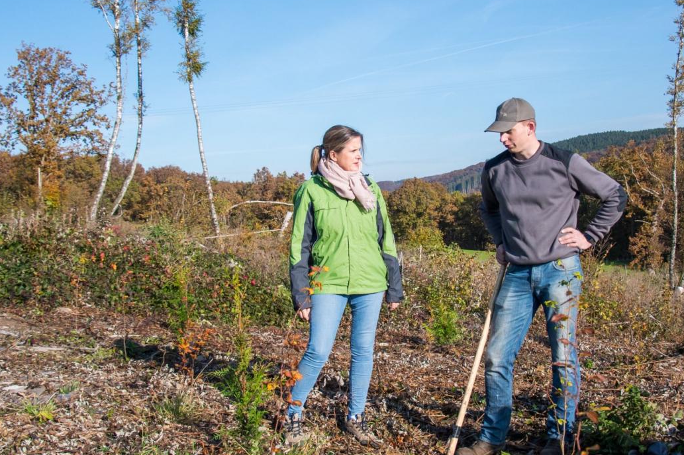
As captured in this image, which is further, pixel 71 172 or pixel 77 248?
pixel 71 172

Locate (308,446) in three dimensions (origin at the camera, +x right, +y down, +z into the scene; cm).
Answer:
(-17, 114, 293)

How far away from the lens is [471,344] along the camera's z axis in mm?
5850

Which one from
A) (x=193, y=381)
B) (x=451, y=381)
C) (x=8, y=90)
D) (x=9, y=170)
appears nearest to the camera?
(x=193, y=381)

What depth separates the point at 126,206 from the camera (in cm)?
3837

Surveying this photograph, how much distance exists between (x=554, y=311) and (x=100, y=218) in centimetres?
830

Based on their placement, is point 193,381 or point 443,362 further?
point 443,362

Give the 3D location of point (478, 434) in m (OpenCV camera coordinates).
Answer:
(0.81, 1.23, 3.37)

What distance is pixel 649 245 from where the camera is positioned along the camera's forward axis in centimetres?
3333

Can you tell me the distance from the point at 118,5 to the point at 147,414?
18503 mm

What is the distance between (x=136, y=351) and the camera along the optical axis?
4.84 metres

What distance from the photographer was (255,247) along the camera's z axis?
10.6 meters

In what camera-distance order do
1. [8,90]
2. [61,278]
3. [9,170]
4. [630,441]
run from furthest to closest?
[9,170] → [8,90] → [61,278] → [630,441]

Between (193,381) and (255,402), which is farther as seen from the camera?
(193,381)

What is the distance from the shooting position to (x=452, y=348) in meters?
5.59

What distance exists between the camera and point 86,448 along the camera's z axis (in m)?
2.97

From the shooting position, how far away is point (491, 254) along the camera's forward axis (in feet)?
30.7

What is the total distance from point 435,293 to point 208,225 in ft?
27.2

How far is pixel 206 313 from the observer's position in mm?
6758

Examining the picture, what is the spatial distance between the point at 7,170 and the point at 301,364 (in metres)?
32.7

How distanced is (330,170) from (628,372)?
10.1 feet

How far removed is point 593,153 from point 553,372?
63030 millimetres

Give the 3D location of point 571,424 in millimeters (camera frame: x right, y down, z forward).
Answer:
(1160, 1001, 2873)
